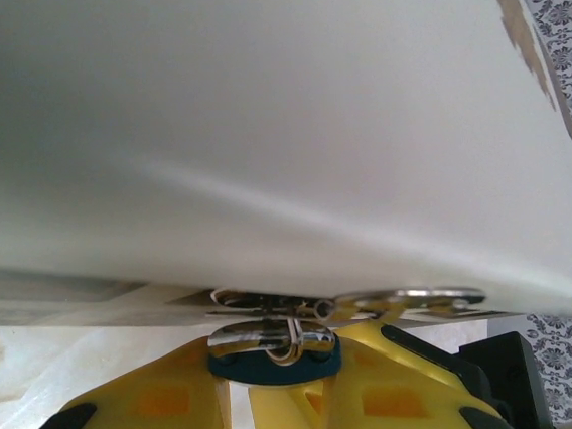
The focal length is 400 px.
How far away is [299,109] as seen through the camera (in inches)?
1.74

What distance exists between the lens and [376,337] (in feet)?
0.392

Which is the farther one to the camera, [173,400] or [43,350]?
[43,350]

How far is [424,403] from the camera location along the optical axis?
6.5cm

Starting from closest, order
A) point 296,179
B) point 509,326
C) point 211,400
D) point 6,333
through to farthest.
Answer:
point 296,179
point 211,400
point 6,333
point 509,326

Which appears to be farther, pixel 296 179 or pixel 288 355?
pixel 288 355

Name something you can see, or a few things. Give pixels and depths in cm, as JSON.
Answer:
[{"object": "cream box", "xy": [259, 123], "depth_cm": 4.2}, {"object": "blue padlock", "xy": [259, 368], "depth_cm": 7.4}]

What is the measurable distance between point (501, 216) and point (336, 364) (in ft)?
0.134

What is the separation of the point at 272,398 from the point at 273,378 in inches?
1.25

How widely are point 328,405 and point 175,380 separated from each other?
0.091 feet

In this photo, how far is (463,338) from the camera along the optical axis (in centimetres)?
48.0

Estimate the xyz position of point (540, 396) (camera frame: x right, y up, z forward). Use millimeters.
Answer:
(84, -60, 132)

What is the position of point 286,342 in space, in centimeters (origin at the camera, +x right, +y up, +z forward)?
(0.0, -2.4, 7.3)

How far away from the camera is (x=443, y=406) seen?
0.209 feet

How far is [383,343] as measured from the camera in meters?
0.119

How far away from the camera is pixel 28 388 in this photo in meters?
0.129

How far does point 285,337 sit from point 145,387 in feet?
0.086

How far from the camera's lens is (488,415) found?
6.2 centimetres
